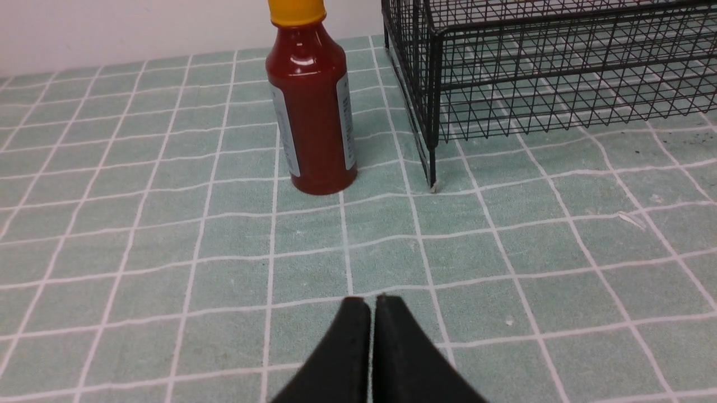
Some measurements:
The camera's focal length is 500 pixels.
estimated depth of pixel (379, 102) (m) = 0.453
pixel (60, 359) observed depth (m) = 0.277
camera range to pixel (374, 282) (m) = 0.301
